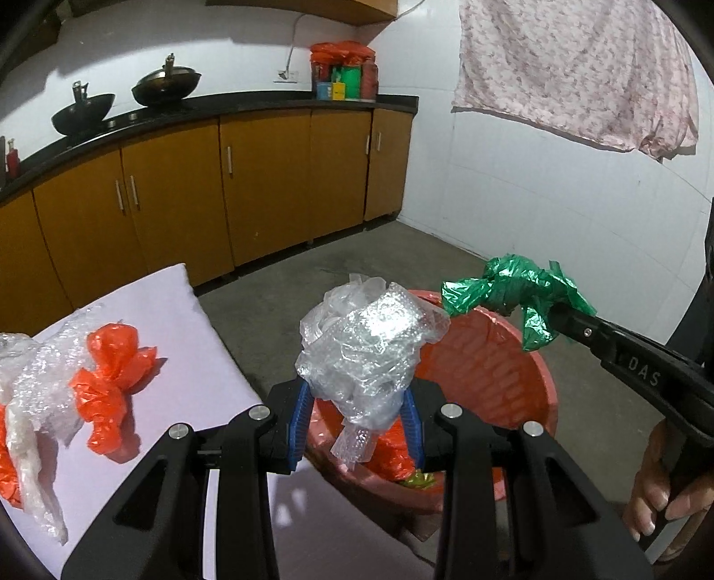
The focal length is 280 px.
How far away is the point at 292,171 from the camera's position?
3.625ft

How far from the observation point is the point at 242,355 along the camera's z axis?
2.805 feet

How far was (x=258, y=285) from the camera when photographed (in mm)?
1161

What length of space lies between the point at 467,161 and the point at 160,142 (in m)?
1.455

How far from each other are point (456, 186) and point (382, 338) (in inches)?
62.28

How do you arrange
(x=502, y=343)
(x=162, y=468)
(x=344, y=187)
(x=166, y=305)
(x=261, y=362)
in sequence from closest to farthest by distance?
1. (x=162, y=468)
2. (x=166, y=305)
3. (x=502, y=343)
4. (x=261, y=362)
5. (x=344, y=187)

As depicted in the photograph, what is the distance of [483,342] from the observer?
0.343 meters

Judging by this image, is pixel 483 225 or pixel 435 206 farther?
pixel 435 206

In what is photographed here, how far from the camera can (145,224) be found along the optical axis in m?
0.755

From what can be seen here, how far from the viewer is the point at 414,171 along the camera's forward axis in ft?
5.236

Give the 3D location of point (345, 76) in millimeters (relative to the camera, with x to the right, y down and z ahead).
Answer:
(-73, -1322, 1331)

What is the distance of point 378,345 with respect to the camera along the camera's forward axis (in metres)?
0.091

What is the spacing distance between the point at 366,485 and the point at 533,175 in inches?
57.34

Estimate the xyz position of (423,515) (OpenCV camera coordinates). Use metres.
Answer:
(0.049, 0.166, 0.148)

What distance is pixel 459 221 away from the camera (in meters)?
1.519

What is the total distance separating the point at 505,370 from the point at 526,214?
122.4 centimetres

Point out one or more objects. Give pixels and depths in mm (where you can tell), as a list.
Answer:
- orange bag [109,384]
- patterned cloth [577,71]
- green bag [514,290]: 161 mm
- white table [187,340]: 248 mm
- red bin [544,393]: 237 mm
- crumpled clear bubble-wrap wad [369,349]

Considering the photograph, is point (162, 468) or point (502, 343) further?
point (502, 343)
